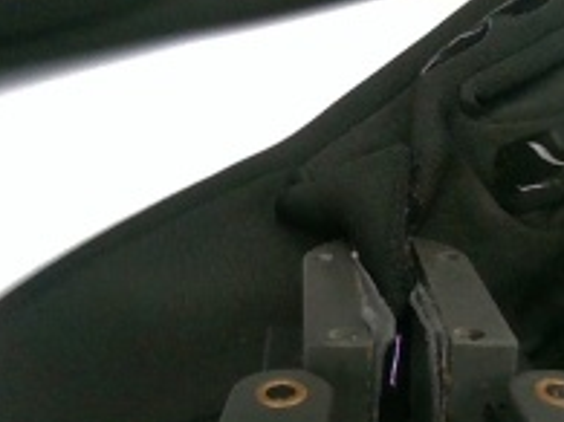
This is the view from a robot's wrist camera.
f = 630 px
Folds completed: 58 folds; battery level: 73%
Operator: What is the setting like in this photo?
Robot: It is a close-up view mostly filled with dark material, with a bright white area behind it whose details can't be made out.
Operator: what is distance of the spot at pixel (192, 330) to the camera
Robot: 12 centimetres
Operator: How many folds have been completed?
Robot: 58 folds have been completed.
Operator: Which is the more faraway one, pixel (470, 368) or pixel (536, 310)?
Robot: Pixel (536, 310)
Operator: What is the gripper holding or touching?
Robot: The gripper's jaws are at a fold of dark fabric, which they seem to be touching or holding.
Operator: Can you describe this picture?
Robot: A close-up shows a gripper's two grey jaws pointing at folded dark, soft-looking material, with a bright white area at the upper left.
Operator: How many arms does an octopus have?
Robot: Eight arms
